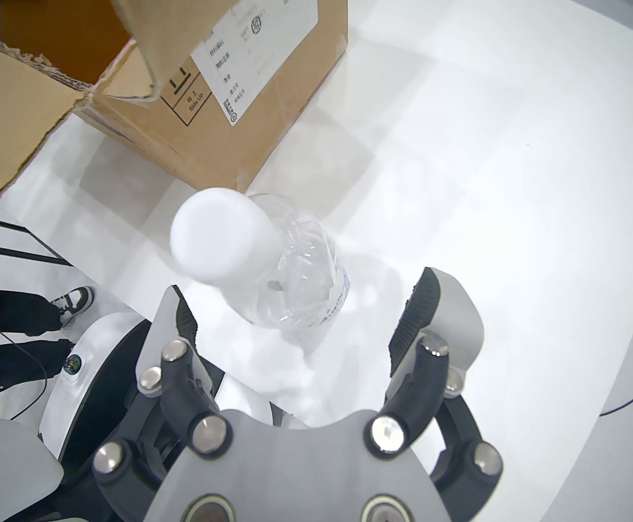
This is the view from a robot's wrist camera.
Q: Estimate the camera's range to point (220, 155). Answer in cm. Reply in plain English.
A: The camera's distance to point (220, 155) comes out to 21.3 cm.
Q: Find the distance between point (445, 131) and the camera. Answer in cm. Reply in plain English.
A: The camera is separated from point (445, 131) by 25.2 cm.
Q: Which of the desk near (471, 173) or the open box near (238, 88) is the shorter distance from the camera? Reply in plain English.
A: Between the desk near (471, 173) and the open box near (238, 88), the one that comes first in depth is the open box.
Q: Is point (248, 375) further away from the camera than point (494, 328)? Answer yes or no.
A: yes
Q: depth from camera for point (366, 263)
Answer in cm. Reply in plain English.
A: Relative to the camera, point (366, 263) sits at a depth of 24.6 cm.
